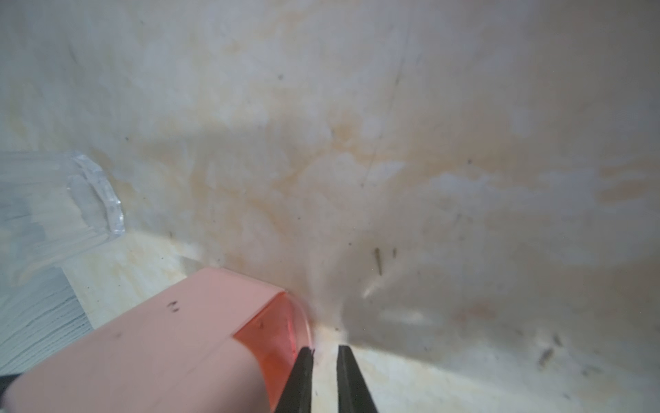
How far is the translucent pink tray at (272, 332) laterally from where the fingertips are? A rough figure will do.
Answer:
Left 1 inch.
